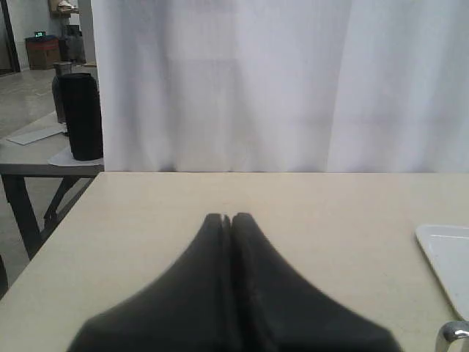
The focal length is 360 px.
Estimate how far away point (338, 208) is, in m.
0.59
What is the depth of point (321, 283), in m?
0.43
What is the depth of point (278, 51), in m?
0.61
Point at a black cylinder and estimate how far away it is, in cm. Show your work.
Location: (78, 88)
Opposite edges: (76, 73), (91, 159)
Size in pixels = √((91 - 76)² + (159 - 73)²) = 87 px
True size ≈ 17.5 cm
Distance from the camera = focal length · true size / size in pixels = 360 · 17.5 / 87 = 72.4 cm
